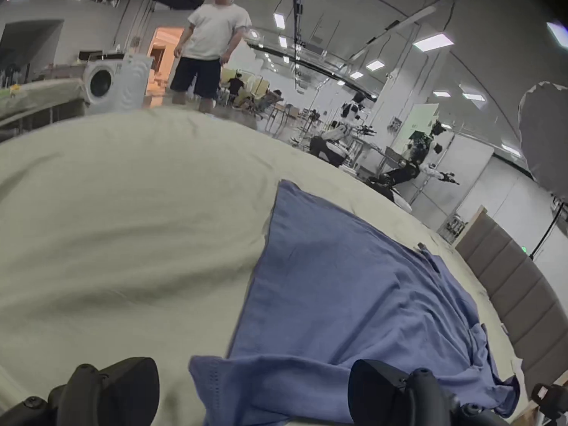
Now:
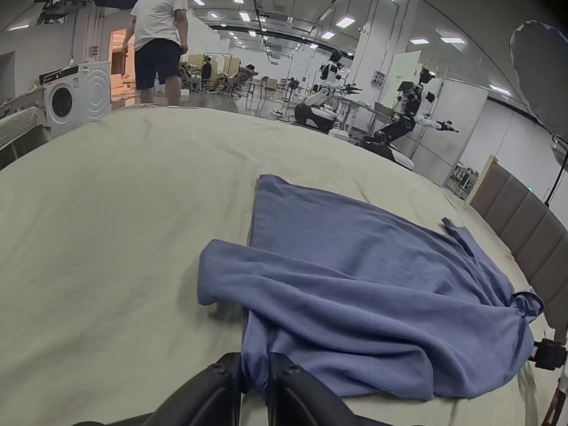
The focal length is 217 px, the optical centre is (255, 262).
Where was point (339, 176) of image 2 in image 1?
[338, 196]
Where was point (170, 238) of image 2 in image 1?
[225, 197]
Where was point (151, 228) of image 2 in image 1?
[212, 189]
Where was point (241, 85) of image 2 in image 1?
[265, 108]
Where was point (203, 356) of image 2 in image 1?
[247, 252]
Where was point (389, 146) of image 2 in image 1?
[391, 189]
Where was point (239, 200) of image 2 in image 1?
[268, 190]
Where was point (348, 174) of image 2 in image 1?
[345, 196]
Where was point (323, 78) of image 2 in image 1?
[343, 116]
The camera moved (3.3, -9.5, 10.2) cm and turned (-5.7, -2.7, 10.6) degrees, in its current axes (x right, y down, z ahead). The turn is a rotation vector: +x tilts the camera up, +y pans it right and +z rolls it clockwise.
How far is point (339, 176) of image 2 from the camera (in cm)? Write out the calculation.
In image 1: (338, 196)
Lens distortion: too large to triangulate
Depth ~ 41.4 cm
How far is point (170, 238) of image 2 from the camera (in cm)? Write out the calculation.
In image 1: (225, 197)
Lens distortion: small
Corrected for the turn = (225, 197) rotated by (5.7, 2.7, -10.6) degrees = (221, 179)
Parallax in y = 179 - 238 = -59 px
Pixels from centre = 179 - 262 = -83 px
Depth = (focal length * move down - pixels from centre * move ahead) / parallax = (217 * (-9.5) - (-83) * 10.2) / (-59) = (-2061.5 - (-846.6)) / (-59) = -1214.9 / (-59) = 20.6 cm
